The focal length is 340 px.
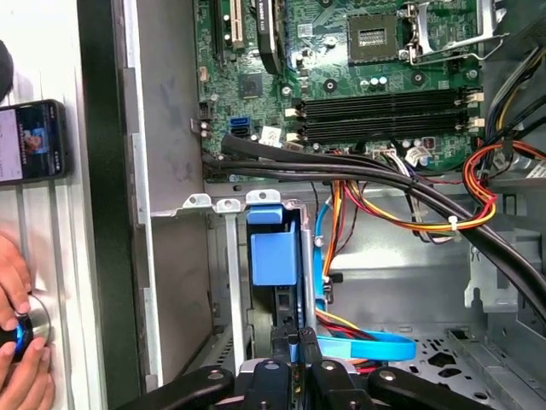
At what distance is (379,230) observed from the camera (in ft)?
1.04

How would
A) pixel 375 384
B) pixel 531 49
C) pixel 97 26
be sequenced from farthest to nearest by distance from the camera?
pixel 531 49
pixel 97 26
pixel 375 384

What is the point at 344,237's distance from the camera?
32.0cm

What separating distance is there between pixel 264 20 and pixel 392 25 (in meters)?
0.12

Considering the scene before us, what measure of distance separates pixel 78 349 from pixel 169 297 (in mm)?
210

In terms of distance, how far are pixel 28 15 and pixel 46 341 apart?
34.7cm

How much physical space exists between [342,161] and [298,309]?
112 mm

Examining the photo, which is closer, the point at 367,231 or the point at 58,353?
the point at 367,231

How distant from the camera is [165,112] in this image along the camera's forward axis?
0.817 feet

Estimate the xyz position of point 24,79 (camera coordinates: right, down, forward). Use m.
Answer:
(-0.264, -0.138, 0.354)

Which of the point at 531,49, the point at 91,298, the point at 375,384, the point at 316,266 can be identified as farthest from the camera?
the point at 91,298

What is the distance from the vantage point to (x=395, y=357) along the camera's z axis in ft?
0.53

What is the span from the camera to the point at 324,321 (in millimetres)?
222

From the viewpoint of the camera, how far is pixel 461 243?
1.005 ft

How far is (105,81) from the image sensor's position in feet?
0.52

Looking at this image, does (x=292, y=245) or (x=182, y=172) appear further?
(x=182, y=172)

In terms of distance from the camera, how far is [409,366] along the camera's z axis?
0.852 ft

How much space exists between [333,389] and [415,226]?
0.491 ft

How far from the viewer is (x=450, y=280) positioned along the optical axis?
0.31 metres

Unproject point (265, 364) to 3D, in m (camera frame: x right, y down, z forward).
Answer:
(-0.002, 0.053, 0.114)

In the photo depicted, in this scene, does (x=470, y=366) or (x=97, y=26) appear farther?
(x=470, y=366)

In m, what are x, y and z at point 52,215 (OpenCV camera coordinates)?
(-0.236, 0.007, 0.357)

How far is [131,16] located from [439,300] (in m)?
0.32
